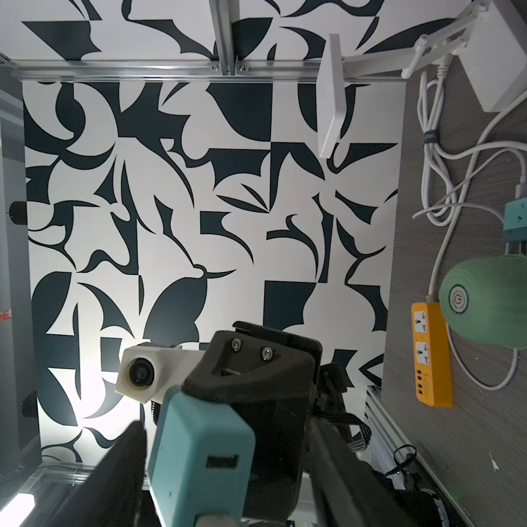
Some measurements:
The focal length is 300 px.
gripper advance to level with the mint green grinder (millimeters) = 165
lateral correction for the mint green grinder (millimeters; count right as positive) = 256
